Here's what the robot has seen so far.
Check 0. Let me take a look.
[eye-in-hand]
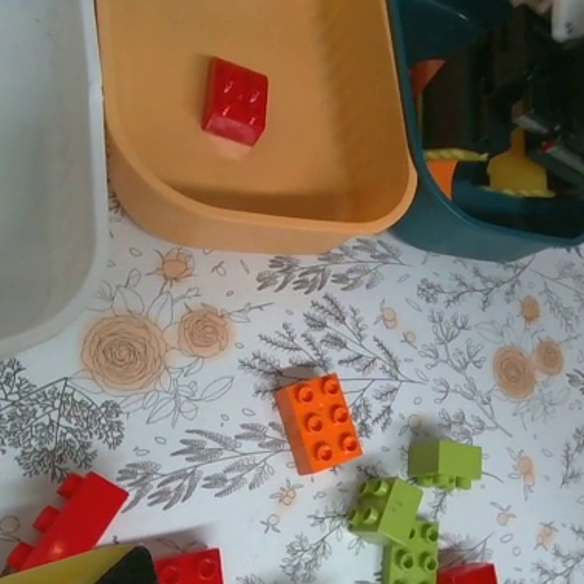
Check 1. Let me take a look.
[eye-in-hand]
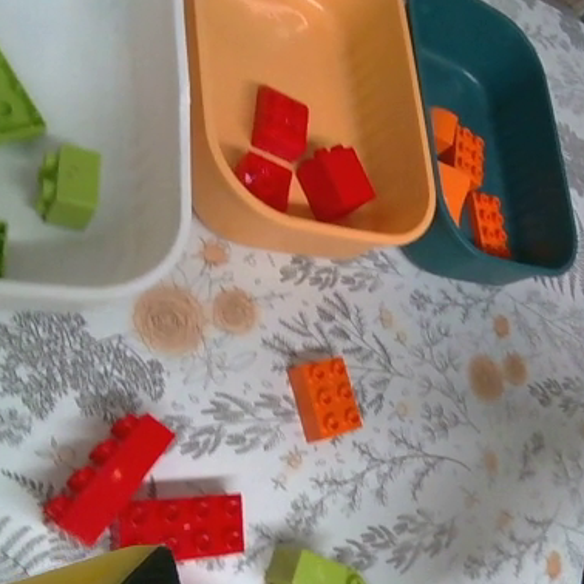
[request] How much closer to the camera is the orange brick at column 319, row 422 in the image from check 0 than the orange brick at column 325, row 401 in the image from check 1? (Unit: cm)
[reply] 5 cm.
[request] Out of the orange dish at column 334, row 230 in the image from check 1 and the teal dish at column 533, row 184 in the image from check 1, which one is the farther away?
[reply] The teal dish.
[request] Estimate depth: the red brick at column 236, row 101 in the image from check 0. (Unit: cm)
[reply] 34 cm.
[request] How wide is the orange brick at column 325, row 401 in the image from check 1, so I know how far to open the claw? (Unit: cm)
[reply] 4 cm.
